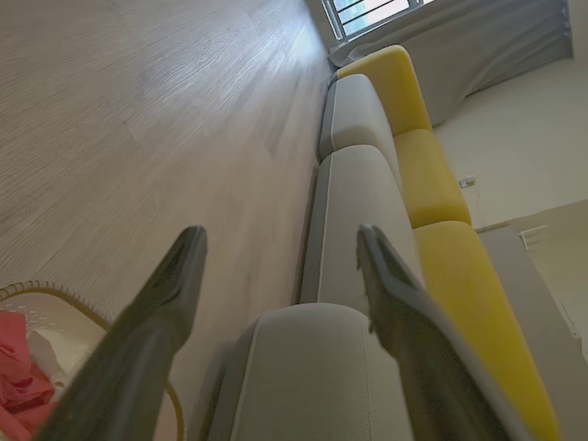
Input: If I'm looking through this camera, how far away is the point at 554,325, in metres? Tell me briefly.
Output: 1.71 m or so.
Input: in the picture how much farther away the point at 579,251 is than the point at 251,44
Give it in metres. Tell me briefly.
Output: It's 0.68 m deeper.
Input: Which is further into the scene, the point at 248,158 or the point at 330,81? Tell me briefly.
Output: Probably the point at 330,81.
